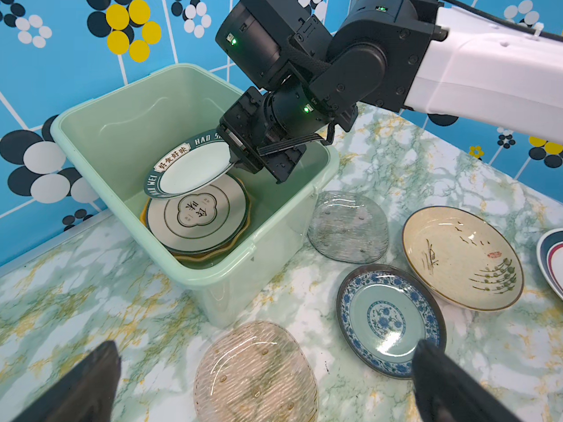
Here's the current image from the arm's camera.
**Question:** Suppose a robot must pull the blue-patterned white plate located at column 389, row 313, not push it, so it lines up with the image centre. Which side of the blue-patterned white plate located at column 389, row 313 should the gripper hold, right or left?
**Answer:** Left.

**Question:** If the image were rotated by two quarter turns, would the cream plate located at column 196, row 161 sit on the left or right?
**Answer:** Right.

